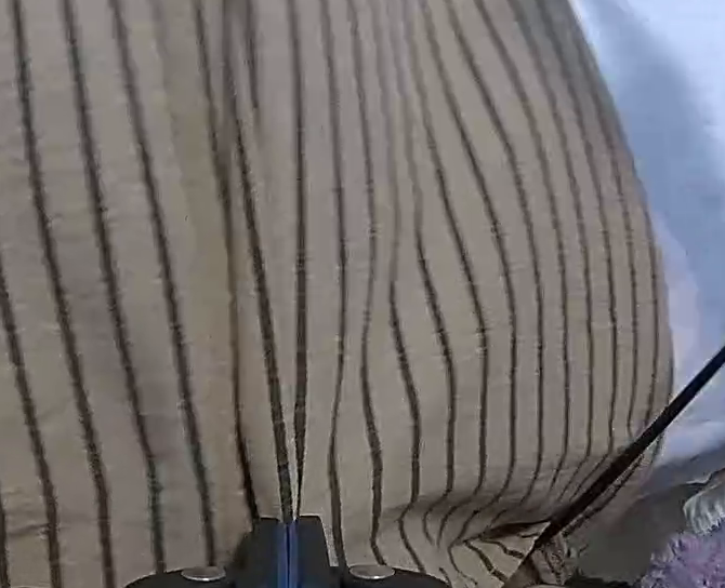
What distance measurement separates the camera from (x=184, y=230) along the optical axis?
17.3 centimetres

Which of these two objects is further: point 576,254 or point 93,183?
point 576,254

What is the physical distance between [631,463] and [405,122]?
141 mm

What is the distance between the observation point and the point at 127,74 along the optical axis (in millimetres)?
176

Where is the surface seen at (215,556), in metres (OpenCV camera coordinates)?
(-0.031, 0.057, 0.167)

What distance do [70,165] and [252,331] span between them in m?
0.06

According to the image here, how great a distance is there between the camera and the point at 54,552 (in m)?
0.15

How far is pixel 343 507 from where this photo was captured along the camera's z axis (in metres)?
0.19

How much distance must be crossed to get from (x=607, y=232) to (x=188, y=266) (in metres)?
0.16

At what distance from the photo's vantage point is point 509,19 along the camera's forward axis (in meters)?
0.28

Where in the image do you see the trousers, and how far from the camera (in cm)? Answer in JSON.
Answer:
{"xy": [28, 143], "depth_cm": 15.9}

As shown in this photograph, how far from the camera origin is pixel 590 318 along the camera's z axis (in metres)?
0.25

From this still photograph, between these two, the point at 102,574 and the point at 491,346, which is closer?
the point at 102,574

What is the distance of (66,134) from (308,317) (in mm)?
69

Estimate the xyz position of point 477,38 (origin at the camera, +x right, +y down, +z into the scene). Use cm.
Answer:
(4.0, -8.7, 26.4)

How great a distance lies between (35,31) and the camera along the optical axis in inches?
6.48

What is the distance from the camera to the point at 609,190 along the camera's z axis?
0.912ft

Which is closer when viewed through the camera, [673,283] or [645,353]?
[645,353]
